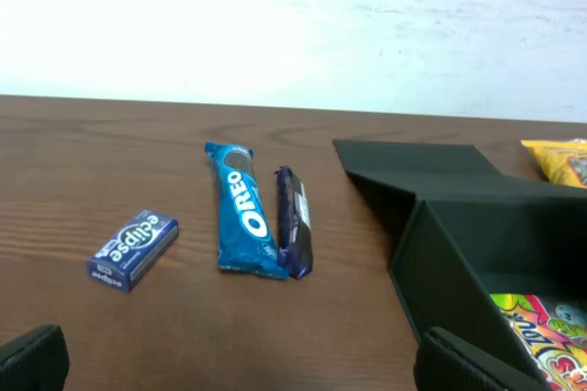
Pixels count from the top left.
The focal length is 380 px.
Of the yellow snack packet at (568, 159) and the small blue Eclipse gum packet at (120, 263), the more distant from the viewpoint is the yellow snack packet.
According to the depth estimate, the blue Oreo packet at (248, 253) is 11.8 inches from the camera.
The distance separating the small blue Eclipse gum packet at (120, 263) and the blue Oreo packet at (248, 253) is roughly 3.9 inches.
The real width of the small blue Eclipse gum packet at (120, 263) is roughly 1.5 inches.
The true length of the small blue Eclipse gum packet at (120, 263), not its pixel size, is 3.0 inches.
